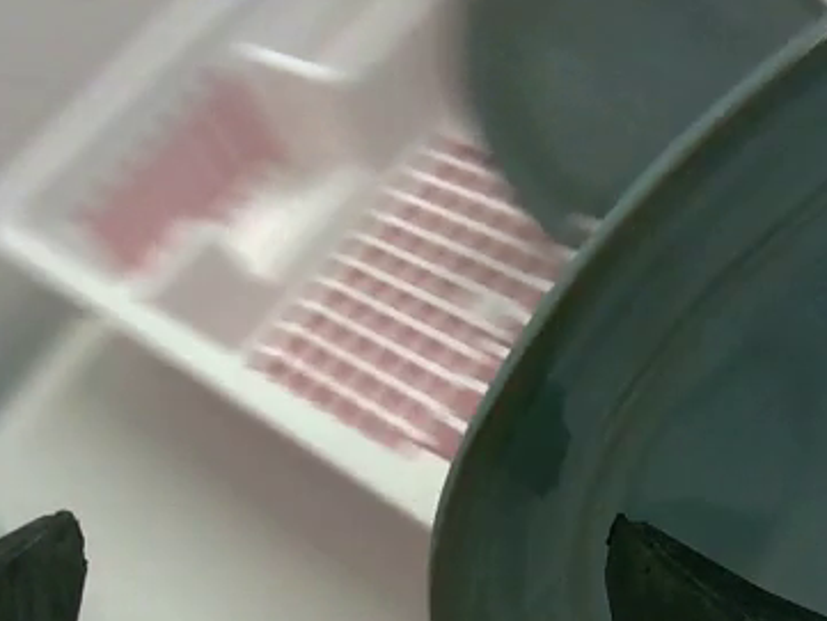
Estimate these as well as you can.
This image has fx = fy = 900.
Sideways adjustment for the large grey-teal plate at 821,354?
Right: 3.4 inches.

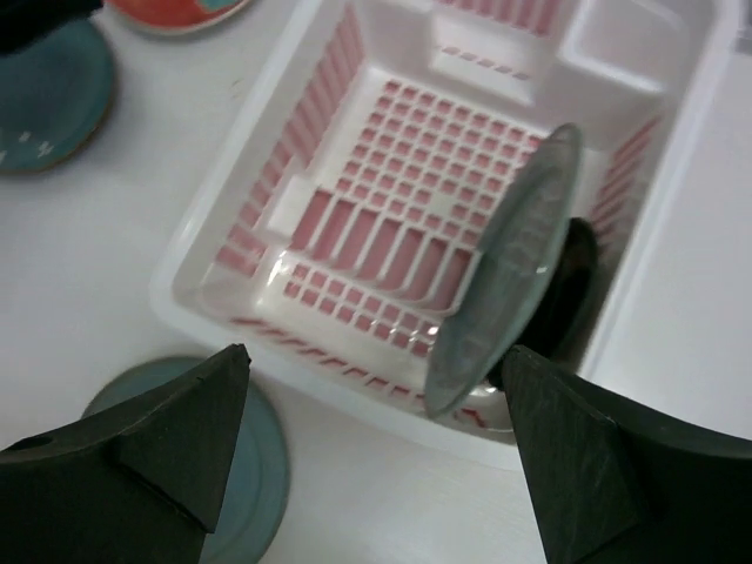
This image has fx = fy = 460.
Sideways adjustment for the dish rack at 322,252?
Left: 2.1 inches.

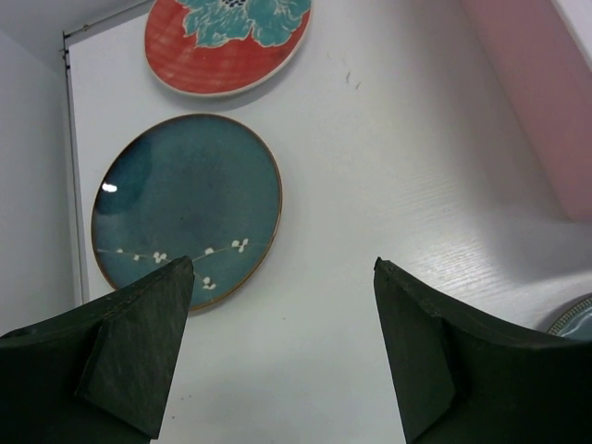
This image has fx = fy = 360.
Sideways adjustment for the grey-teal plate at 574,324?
Right: 9.0 inches.

